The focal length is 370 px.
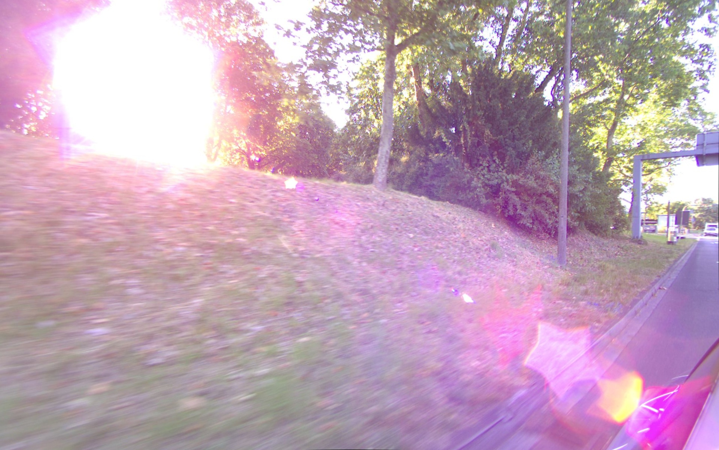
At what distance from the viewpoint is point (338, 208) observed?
8.91 metres

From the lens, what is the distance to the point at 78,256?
4.40 metres

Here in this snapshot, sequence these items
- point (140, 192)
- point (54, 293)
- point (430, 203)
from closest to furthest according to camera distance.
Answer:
point (54, 293) → point (140, 192) → point (430, 203)

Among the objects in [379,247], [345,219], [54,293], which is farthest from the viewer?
[345,219]

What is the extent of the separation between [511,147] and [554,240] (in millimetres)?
4055

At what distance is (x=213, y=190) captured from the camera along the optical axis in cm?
729

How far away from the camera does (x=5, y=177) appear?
17.9 feet

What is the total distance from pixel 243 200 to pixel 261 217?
0.72m

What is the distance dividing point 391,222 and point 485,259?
99.2 inches

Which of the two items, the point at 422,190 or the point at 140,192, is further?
the point at 422,190

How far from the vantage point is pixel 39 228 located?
15.2ft

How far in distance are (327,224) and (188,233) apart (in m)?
2.84

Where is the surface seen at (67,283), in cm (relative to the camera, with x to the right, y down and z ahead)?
(-302, 63, 391)

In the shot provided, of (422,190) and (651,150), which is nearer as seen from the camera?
(422,190)

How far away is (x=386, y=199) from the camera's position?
34.9 ft

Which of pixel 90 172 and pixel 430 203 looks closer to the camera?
pixel 90 172

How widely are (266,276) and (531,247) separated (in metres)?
9.51

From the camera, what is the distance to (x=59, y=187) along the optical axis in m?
5.61

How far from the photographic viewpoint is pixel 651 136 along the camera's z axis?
102 ft

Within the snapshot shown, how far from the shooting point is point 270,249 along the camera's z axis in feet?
19.3

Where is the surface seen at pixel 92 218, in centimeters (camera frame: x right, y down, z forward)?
(-366, -3, 518)

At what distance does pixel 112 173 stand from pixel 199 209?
1710 mm

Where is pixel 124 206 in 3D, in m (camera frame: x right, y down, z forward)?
(-3.53, -0.21, 5.69)
